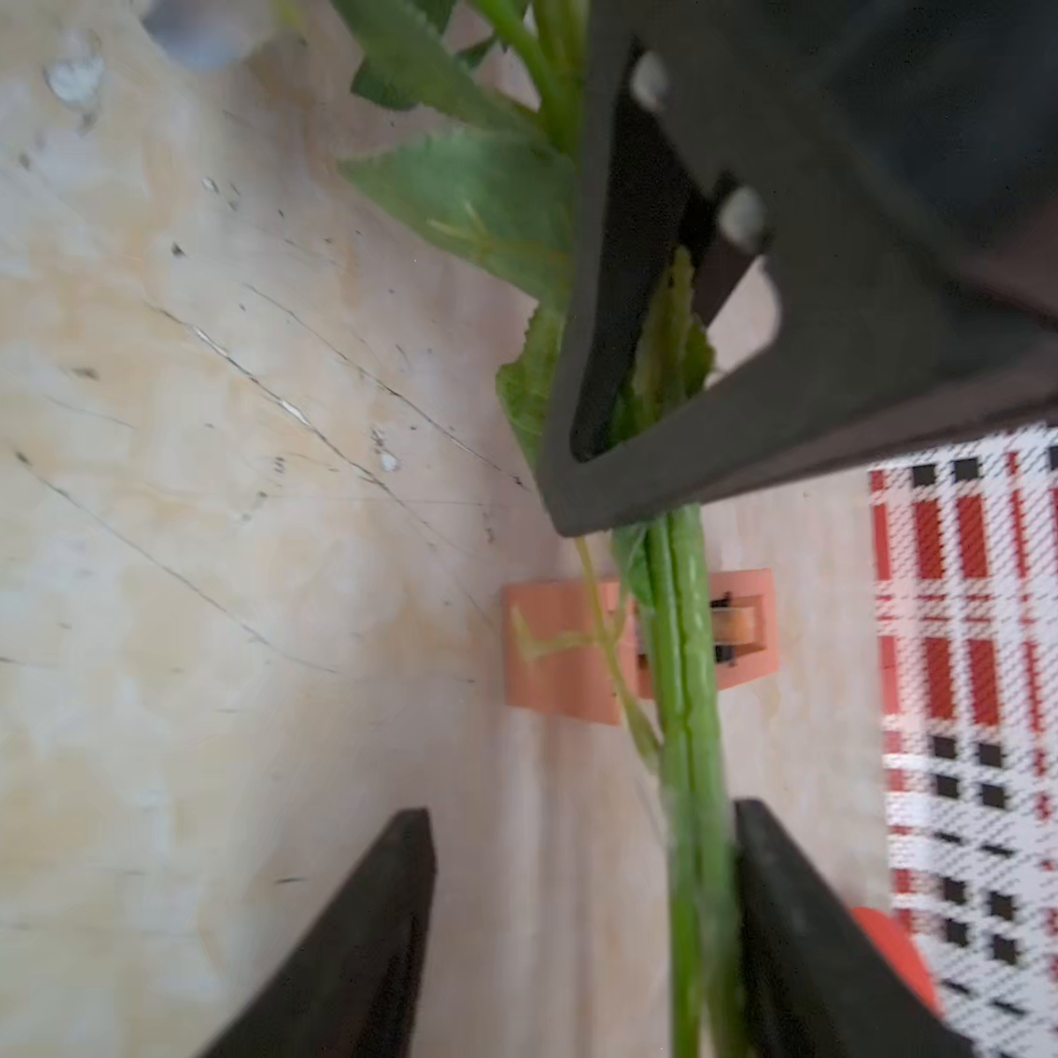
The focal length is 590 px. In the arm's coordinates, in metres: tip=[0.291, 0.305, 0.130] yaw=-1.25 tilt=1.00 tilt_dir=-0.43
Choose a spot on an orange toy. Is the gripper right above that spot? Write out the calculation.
Orange toy: at (562, 685)
Where the gripper would land: (286, 761)
Error right in the image: about 0.081 m
Error up in the image: about 0.019 m
Image right, in the arm's axes = (cos(yaw), sin(yaw)) = (cos(-1.25), sin(-1.25)) = (0.315, -0.949)
Image up, in the arm's axes = (-sin(yaw), cos(yaw)) = (0.949, 0.315)
Move = error right * image right + error up * image up = 0.081 * (0.315, -0.949) + 0.019 * (0.949, 0.315) = (0.044, -0.071) m
New position = tip + move = (0.291, 0.305) + (0.044, -0.071) = (0.335, 0.234) m
Distance to move = sqrt(0.044^2 + (-0.071)^2) = 0.084 m
Lined up (within 0.02 m)? 0.084 >= 0.02, so no
